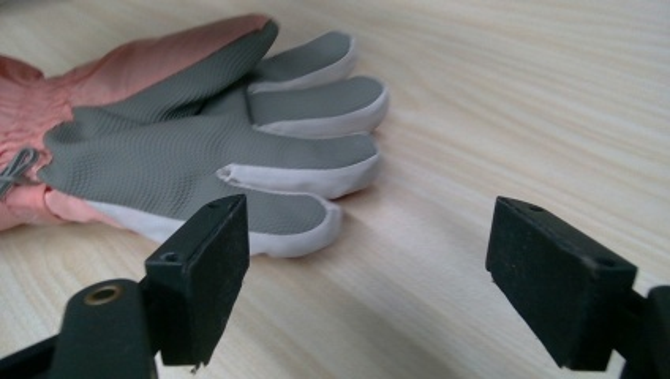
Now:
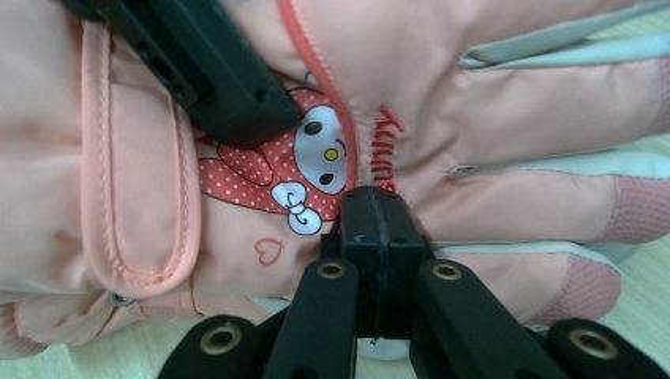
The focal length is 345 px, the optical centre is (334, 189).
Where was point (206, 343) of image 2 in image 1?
on the gripper
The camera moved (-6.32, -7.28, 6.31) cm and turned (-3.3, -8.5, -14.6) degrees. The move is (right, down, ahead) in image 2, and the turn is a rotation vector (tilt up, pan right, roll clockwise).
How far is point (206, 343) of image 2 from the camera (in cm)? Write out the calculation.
In image 1: it moves with the camera, so can't triangulate
Depth ≈ 5.5 cm
